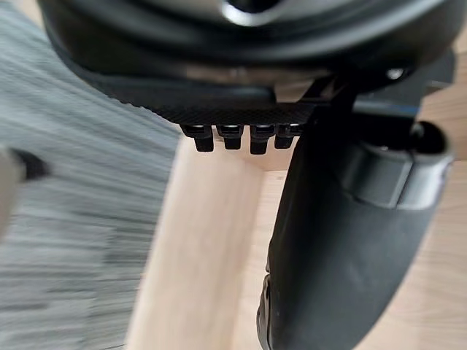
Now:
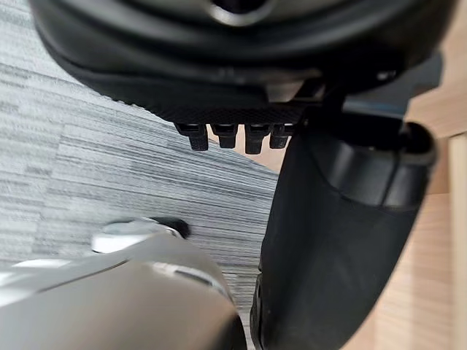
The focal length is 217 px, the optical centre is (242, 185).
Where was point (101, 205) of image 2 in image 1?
out of view
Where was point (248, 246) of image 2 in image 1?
[131, 200]
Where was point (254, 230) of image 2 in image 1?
[143, 183]
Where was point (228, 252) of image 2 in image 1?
[106, 203]
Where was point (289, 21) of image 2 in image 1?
on the gripper
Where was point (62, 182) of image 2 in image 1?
out of view
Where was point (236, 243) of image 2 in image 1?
[118, 194]
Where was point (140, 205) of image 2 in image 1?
out of view
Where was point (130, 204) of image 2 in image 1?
out of view
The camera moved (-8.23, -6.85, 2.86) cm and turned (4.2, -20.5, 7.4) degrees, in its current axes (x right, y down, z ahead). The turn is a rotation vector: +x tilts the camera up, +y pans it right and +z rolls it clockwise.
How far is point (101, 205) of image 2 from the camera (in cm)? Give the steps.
Match in image 1: out of view, so can't triangulate
Estimated depth ≈ 51.4 cm
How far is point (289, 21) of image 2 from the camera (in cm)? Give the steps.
Match in image 1: it moves with the camera, so can't triangulate
Estimated depth ≈ 3.8 cm
